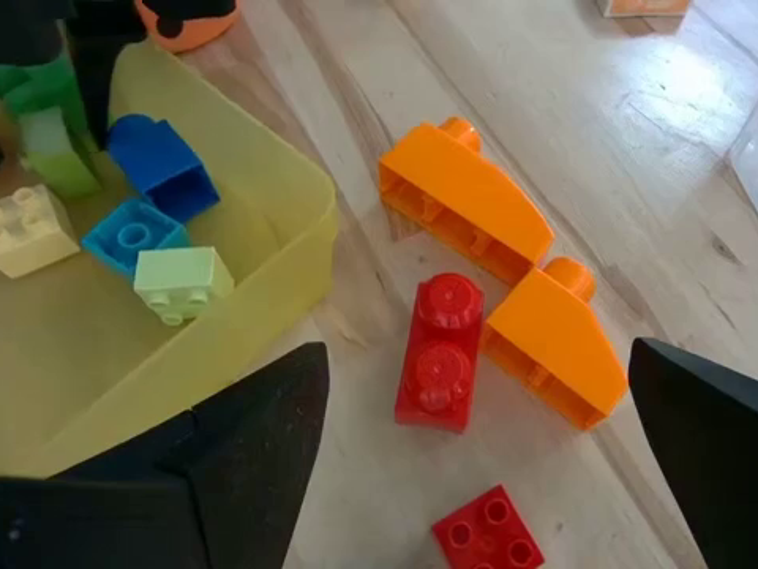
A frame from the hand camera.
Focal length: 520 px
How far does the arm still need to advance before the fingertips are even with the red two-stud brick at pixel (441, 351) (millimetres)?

86 millimeters

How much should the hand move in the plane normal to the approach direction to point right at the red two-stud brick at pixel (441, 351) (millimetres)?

11 millimeters to the left and 42 millimeters down

